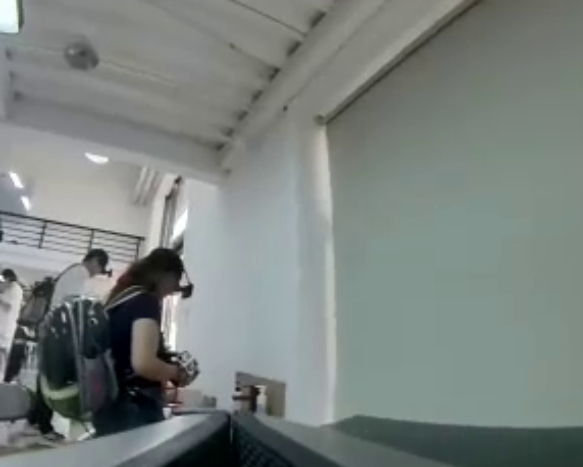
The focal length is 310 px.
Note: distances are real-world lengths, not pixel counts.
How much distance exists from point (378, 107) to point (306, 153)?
468 millimetres

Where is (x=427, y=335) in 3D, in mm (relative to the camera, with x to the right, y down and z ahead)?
(518, 372, 1104)

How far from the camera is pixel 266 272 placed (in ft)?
5.791

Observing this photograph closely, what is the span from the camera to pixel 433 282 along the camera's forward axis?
1.137 m

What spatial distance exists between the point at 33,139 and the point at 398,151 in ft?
8.327

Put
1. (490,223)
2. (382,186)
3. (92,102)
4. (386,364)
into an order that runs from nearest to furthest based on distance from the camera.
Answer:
(490,223), (386,364), (382,186), (92,102)

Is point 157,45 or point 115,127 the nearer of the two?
point 157,45

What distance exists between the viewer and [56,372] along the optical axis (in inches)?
36.17

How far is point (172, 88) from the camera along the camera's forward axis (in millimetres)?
1971

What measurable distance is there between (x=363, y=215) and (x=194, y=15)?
1.409 meters

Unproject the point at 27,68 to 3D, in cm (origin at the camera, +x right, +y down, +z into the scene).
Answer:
(-173.8, -119.4, 153.7)

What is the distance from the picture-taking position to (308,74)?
5.652ft

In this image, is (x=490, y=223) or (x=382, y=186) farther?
(x=382, y=186)

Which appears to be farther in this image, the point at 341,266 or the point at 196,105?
the point at 196,105

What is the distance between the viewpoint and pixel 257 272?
185.6 centimetres

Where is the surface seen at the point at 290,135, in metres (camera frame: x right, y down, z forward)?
(0.002, -0.590, 1.847)

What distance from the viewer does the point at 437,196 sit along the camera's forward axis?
1193 millimetres

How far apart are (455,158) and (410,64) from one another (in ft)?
1.888

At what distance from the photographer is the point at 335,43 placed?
5.033 ft

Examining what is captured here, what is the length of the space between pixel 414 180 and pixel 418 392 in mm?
847

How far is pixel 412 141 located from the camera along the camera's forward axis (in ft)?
4.394

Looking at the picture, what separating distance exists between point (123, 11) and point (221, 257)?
5.932 ft

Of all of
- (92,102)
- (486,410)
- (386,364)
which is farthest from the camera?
(92,102)
